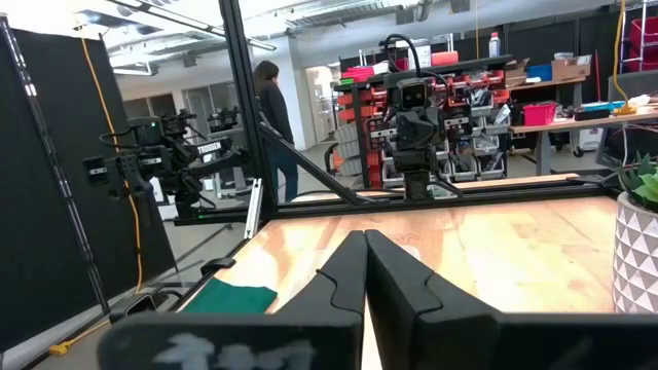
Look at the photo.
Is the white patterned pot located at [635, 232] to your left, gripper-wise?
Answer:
No
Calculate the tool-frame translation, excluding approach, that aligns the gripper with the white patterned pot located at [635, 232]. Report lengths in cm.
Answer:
26.5 cm right, then 8.8 cm down
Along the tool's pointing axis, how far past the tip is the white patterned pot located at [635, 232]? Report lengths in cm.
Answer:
17.0 cm
